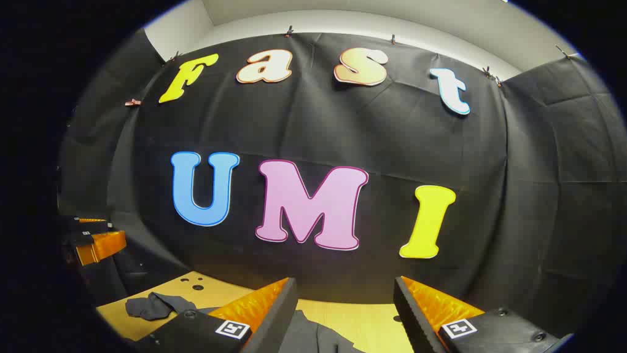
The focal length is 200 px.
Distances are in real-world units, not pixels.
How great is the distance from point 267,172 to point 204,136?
31.2 centimetres

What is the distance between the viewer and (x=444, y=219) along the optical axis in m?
0.572

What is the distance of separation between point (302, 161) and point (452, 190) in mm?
540

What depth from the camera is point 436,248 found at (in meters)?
0.570

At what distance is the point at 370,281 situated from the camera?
60.9cm

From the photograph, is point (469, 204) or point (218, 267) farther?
point (218, 267)

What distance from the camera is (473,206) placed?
559mm

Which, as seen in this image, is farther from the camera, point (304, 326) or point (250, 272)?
point (250, 272)

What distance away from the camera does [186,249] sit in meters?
0.680

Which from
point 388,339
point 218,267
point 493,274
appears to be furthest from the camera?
point 218,267

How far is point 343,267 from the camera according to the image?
61.8cm

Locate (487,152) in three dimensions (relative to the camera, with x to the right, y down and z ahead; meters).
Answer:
(0.704, -0.138, 0.570)

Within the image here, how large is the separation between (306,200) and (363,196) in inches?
7.26

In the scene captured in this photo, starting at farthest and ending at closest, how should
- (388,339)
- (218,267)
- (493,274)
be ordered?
1. (218,267)
2. (493,274)
3. (388,339)

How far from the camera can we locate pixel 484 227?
1.778ft

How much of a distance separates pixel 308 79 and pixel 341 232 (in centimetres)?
64.0

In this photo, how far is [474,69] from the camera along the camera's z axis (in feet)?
2.057

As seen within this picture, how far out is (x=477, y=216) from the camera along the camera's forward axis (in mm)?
553

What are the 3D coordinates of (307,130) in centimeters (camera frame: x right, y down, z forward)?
(-2.2, -17.6, 64.4)

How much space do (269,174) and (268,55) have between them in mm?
639

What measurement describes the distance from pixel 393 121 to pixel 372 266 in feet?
1.930

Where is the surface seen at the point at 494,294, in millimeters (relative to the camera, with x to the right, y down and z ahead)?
(661, 489, 355)
